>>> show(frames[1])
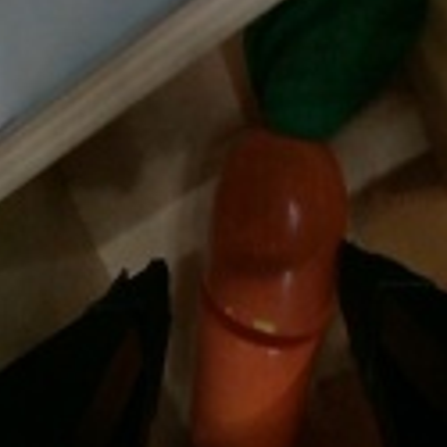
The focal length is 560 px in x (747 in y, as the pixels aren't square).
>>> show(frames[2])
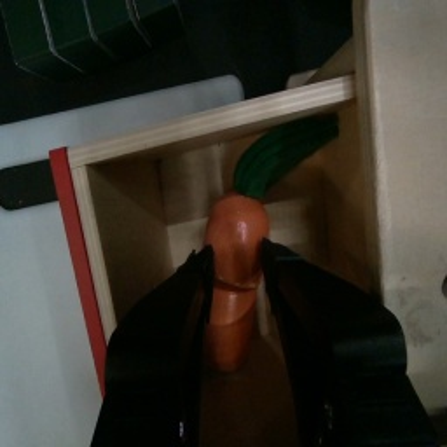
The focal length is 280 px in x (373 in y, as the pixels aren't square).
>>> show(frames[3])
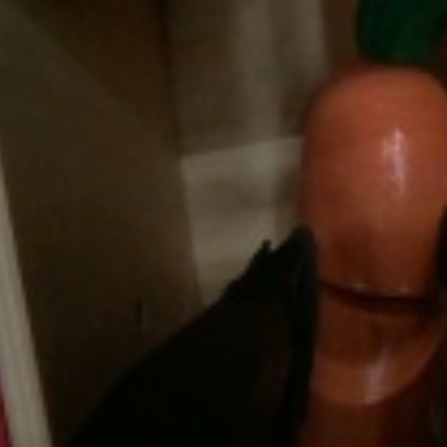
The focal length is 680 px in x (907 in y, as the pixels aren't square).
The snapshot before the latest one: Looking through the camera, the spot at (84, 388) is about 20 cm away.
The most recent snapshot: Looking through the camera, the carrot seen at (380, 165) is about 13 cm away.
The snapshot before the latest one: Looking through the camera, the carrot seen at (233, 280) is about 14 cm away.
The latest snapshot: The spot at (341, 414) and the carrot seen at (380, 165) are 4 cm apart.
